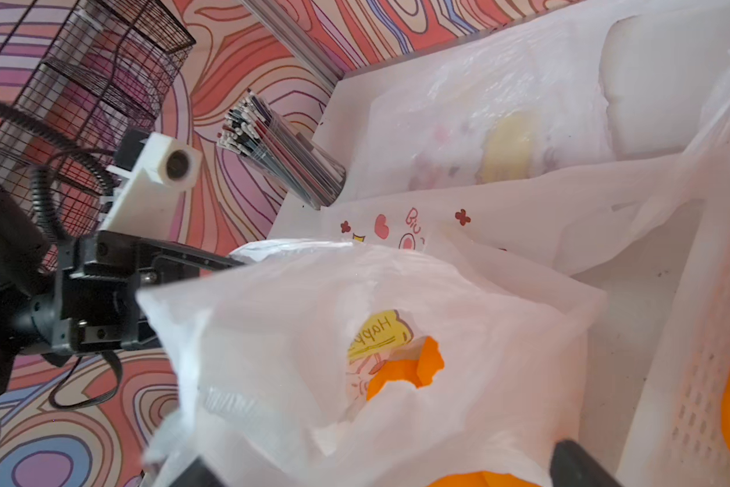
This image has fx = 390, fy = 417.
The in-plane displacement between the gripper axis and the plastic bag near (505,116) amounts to 5.3 inches right and 0.0 inches up.
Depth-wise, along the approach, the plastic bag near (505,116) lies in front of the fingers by 16.6 inches.
